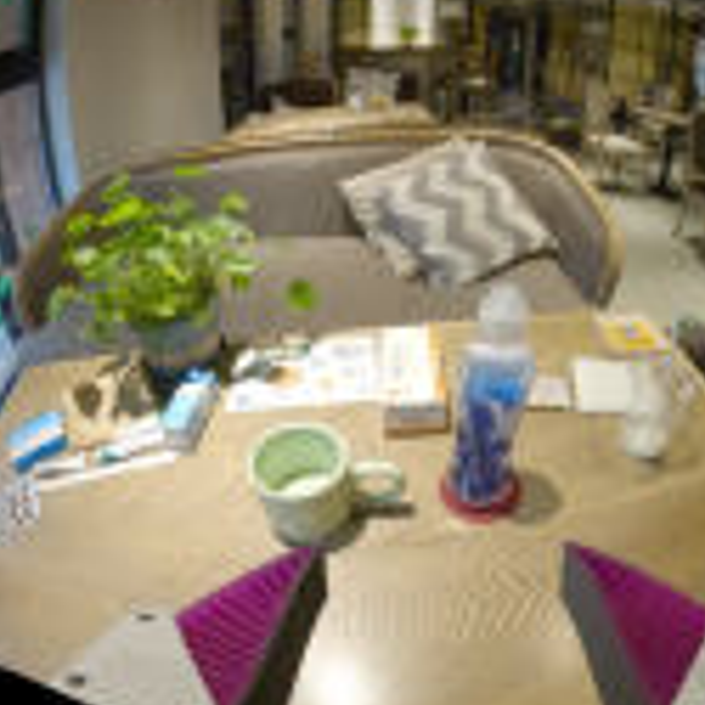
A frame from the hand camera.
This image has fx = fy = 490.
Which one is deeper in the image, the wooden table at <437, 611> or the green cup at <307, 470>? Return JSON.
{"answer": "green cup"}
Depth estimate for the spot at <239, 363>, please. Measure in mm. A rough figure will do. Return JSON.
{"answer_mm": 748}
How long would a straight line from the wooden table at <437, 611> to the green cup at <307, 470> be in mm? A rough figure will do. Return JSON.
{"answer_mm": 212}
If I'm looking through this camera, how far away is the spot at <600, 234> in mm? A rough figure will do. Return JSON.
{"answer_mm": 1174}
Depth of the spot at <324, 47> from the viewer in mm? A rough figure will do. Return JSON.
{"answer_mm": 5293}
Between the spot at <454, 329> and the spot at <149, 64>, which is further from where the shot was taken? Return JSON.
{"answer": "spot at <149, 64>"}
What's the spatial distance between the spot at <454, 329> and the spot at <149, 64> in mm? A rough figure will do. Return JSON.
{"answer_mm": 2403}
